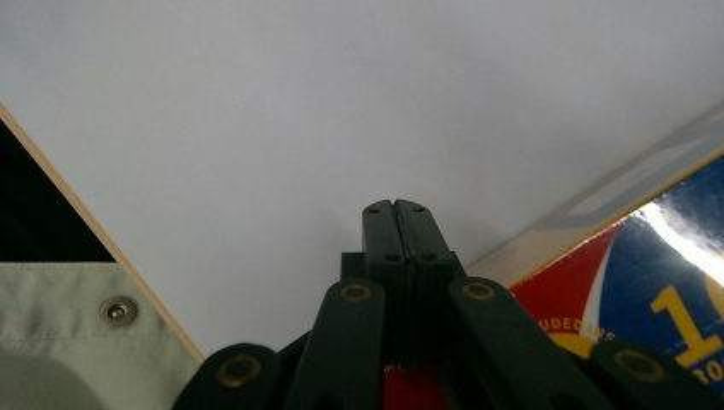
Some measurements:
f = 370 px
**Question:** For this image, determine the depth of pixel 75,77.
A) 14.5 in
B) 6.6 in
**Answer:** B)

**Question:** Which is nearer in depth, pixel 583,79 or pixel 67,55?
A) pixel 67,55
B) pixel 583,79
**Answer:** B)

**Question:** Pixel 477,224: more than 2.8 in from the lens or not?
A) Yes
B) No
**Answer:** A)

**Question:** ok so pixel 330,299 and pixel 485,207, which one is further away from the camera in this shot
A) pixel 330,299
B) pixel 485,207
**Answer:** B)

